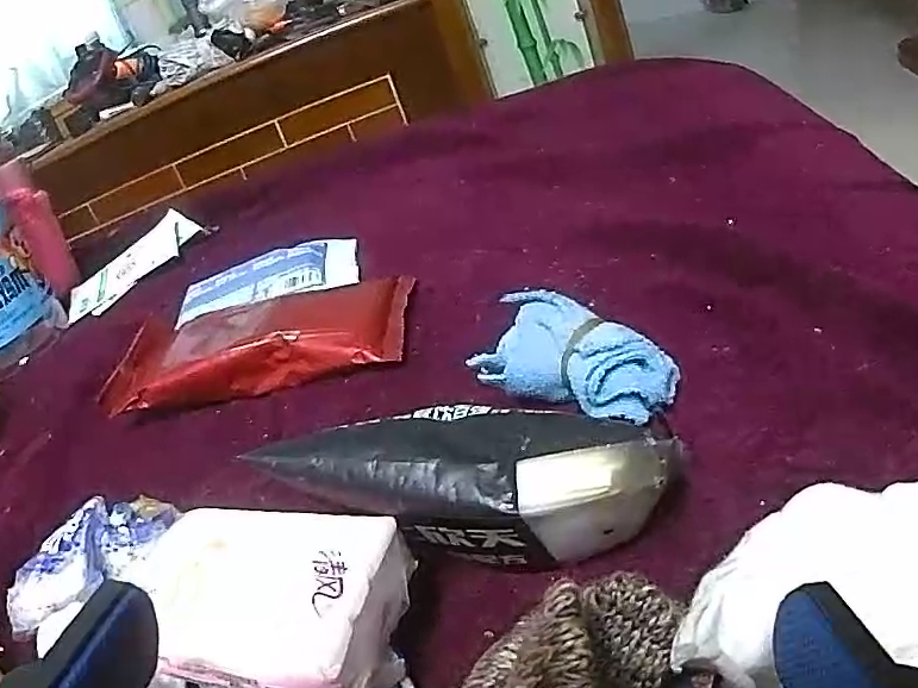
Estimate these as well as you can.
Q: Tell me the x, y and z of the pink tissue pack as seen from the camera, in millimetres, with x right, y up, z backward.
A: -45, -57, -180
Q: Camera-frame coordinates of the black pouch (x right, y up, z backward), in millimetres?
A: -2, -27, -193
